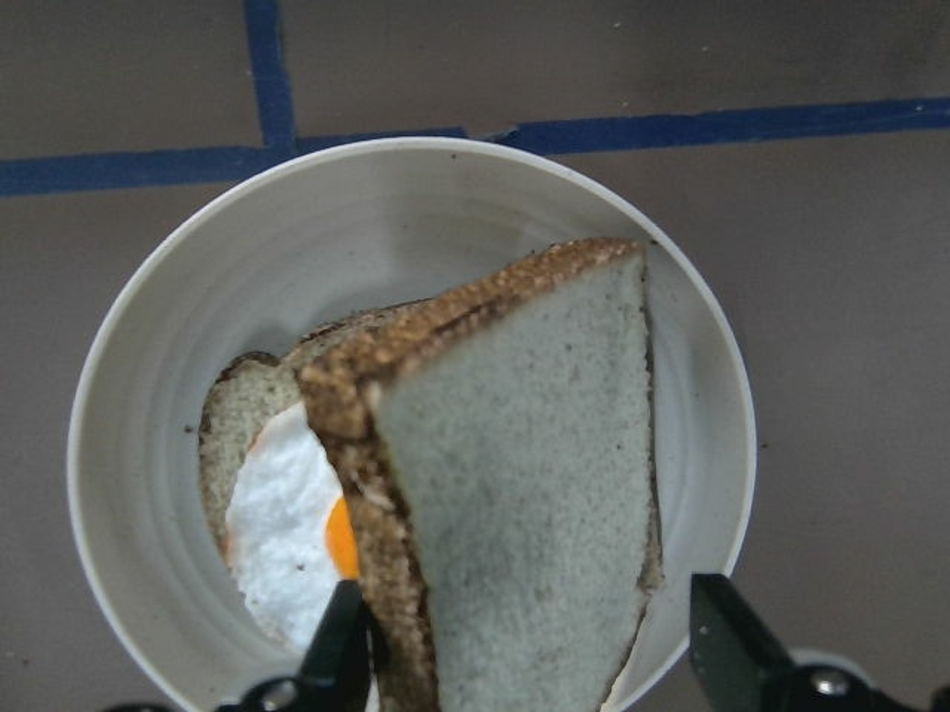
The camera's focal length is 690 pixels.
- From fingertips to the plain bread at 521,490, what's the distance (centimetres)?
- Roughly 3.2 centimetres.
